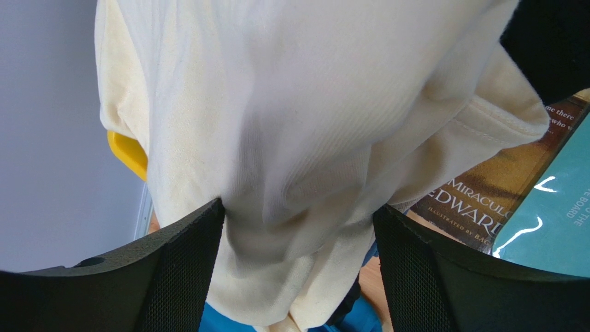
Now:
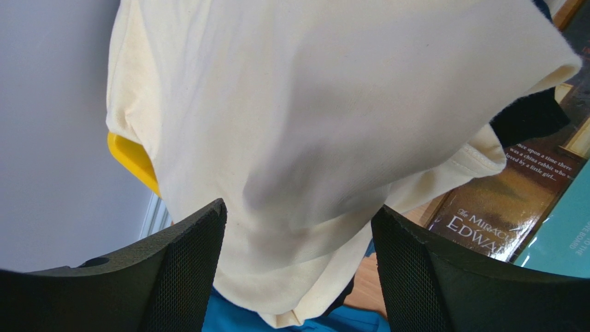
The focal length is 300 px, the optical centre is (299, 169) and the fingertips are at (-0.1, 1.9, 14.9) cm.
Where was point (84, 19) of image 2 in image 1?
out of view
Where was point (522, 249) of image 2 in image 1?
[508, 217]
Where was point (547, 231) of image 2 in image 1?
[541, 196]
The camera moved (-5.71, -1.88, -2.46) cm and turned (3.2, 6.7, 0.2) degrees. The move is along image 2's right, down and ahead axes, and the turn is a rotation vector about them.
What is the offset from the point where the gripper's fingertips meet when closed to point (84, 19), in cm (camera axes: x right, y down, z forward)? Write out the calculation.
In image 1: out of view, so can't triangulate
Estimated depth: about 24.1 cm
Right of the camera: about -17.5 cm
Down from the camera: about -12.2 cm
From the fingertips = (right, down, depth) - fingertips = (-17.5, -12.2, 24.1) - (-0.1, 1.9, 14.9) = (-17.4, -14.1, 9.2) cm
Between the fingers? no
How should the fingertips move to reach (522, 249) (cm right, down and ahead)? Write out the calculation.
In image 1: (508, 217)
Lens distortion: small
With the camera's turn undone = (508, 217) rotated by (-3.2, -6.7, -0.2) degrees = (462, 230)
Disparity in x = 462 - 522 = -60 px
Pixels from centre = 462 - 299 = 163 px
Depth = (focal length * move right - pixels from centre * move ahead) / disparity = (300 * (-5.71) - 163 * (-2.46)) / (-60) = (-1713 - (-400.98)) / (-60) = -1312.02 / (-60) = 21.9 cm
Right of the camera: about 16.5 cm
Down from the camera: about 5.9 cm
From the fingertips = (right, down, depth) - fingertips = (16.5, 5.9, 21.9) - (-0.1, 1.9, 14.9) = (16.6, 4.0, 7.0) cm
Between the fingers? no
